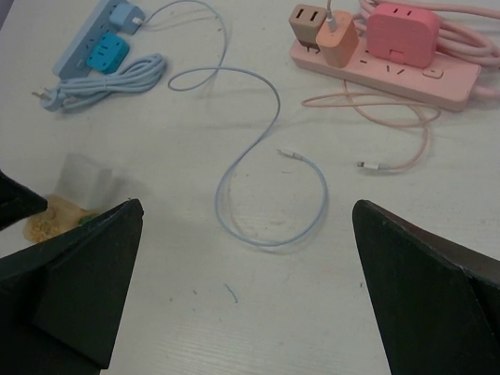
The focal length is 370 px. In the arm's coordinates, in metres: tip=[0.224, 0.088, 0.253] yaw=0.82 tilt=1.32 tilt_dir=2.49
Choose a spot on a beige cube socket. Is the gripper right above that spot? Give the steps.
Beige cube socket: pixel (306, 21)
Where the gripper would land: (347, 279)
Offset right in the image ~ -0.001 m
Offset up in the image ~ 0.255 m
Image right, in the arm's axes = (cos(yaw), sin(yaw)) = (cos(0.82), sin(0.82)) = (0.682, 0.731)
Image up, in the arm's axes = (-sin(yaw), cos(yaw)) = (-0.731, 0.682)
Move = offset right * image right + offset up * image up = -0.001 * (0.682, 0.731) + 0.255 * (-0.731, 0.682) = (-0.187, 0.173) m
Goal = tip + move = (0.224, 0.088) + (-0.187, 0.173) = (0.037, 0.261) m
Length of the move = sqrt((-0.187)**2 + 0.173**2) = 0.255 m
Lined up (within 0.02 m)? 0.255 >= 0.02, so no
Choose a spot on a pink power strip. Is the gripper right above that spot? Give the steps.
Pink power strip: pixel (443, 84)
Where the gripper would land: (347, 279)
Offset right in the image ~ 0.117 m
Offset up in the image ~ 0.169 m
Image right, in the arm's axes = (cos(yaw), sin(yaw)) = (cos(0.82), sin(0.82)) = (0.682, 0.731)
Image up, in the arm's axes = (-sin(yaw), cos(yaw)) = (-0.731, 0.682)
Move = offset right * image right + offset up * image up = 0.117 * (0.682, 0.731) + 0.169 * (-0.731, 0.682) = (-0.044, 0.201) m
Goal = tip + move = (0.224, 0.088) + (-0.044, 0.201) = (0.180, 0.289) m
Length of the move = sqrt((-0.044)**2 + 0.201**2) = 0.206 m
Lined up (within 0.02 m)? 0.206 >= 0.02, so no
